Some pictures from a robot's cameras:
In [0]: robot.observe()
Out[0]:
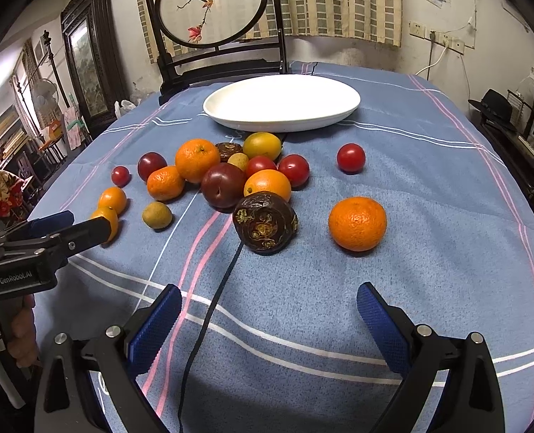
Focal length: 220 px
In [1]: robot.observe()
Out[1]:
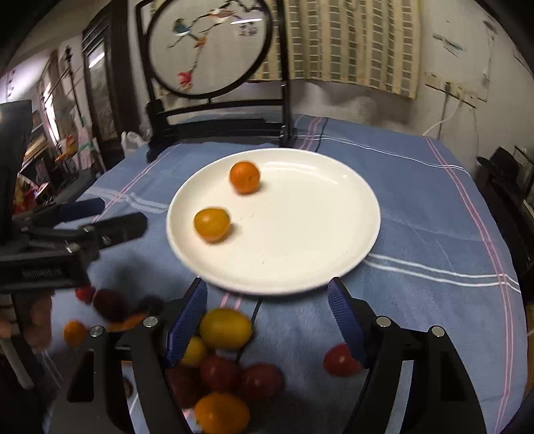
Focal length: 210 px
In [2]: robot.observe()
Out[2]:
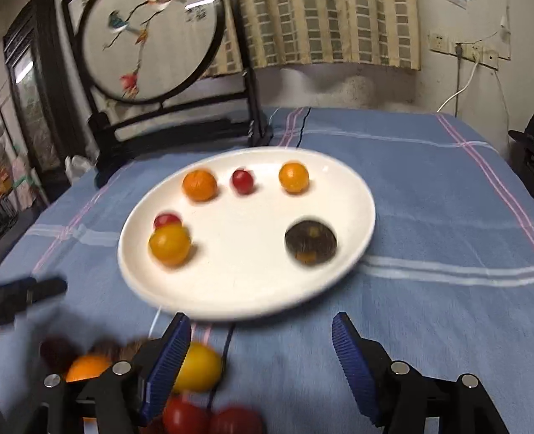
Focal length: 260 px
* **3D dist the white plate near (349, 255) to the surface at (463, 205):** 195 mm.
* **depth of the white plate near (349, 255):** 185 mm.
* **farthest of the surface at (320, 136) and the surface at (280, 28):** The surface at (280, 28).
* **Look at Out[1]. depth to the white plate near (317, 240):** 224 mm.
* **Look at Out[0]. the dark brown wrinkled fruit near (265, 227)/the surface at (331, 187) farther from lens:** The surface at (331, 187).
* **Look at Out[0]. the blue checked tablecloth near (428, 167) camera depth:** 209 mm.
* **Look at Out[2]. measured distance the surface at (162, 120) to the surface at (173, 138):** 901 mm.
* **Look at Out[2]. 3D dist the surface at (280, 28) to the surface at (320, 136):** 701 mm.
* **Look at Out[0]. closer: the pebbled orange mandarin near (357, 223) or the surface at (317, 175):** The pebbled orange mandarin near (357, 223).
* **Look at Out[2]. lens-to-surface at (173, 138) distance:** 452 mm.
